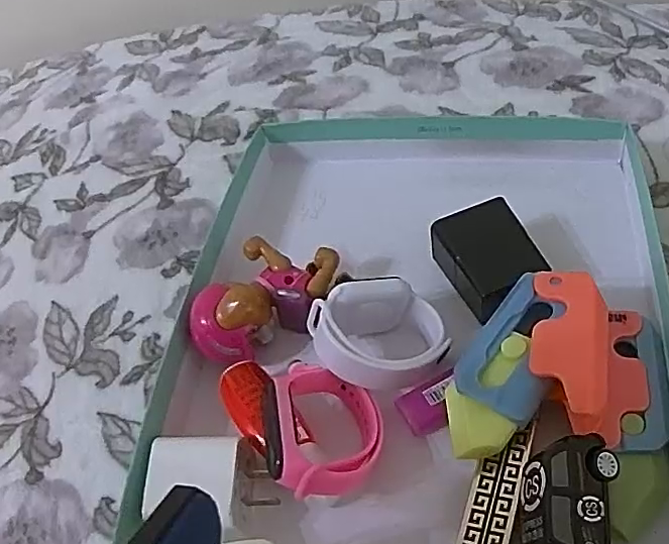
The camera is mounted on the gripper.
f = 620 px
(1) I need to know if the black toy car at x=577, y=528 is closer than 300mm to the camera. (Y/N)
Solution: Y.
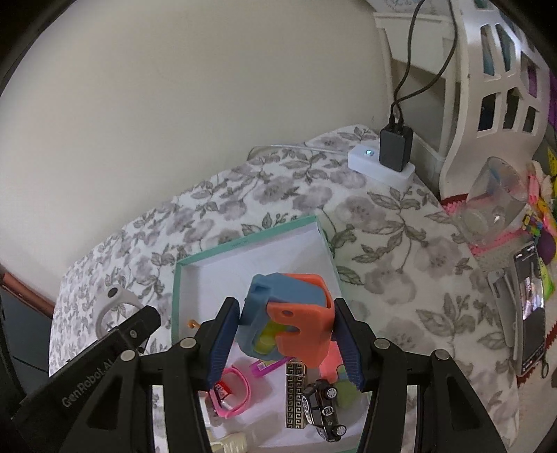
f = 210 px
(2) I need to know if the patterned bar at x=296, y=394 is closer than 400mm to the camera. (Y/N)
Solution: Y.
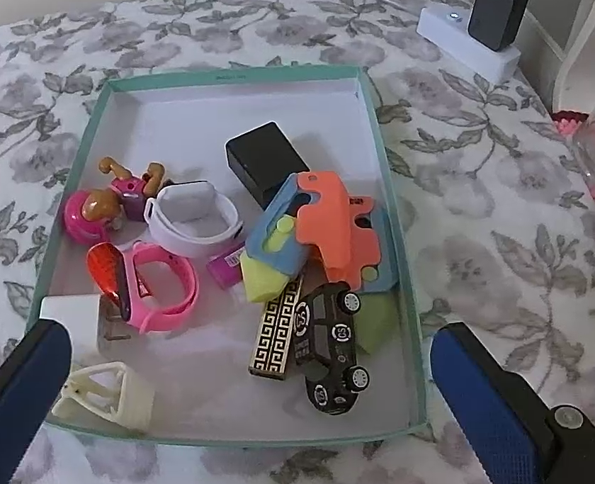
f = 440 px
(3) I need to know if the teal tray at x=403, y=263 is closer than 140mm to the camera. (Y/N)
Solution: N.
